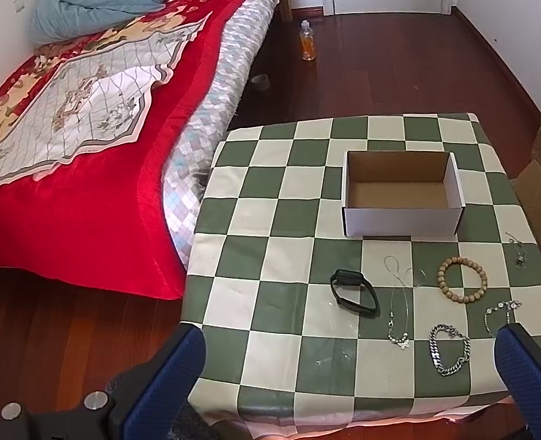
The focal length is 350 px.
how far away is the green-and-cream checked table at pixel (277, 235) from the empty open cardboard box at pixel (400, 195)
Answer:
8.6 inches
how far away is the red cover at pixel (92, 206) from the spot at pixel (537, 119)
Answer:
64.4 inches
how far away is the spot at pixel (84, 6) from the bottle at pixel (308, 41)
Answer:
53.2 inches
